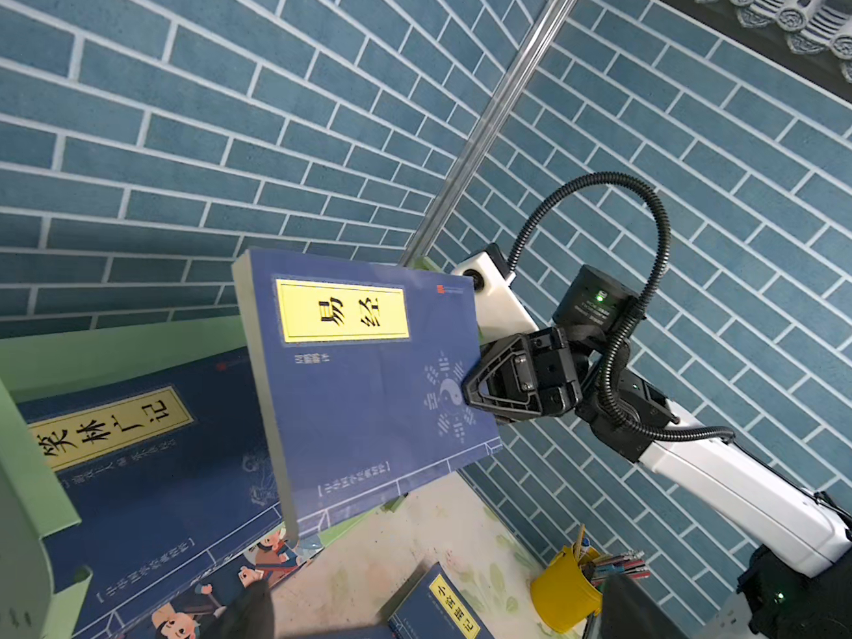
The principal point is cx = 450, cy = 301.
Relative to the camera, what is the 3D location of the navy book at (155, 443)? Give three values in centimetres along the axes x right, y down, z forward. -17.4, 5.8, 27.2
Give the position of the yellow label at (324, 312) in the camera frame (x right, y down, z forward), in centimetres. -5.6, -1.4, 22.2
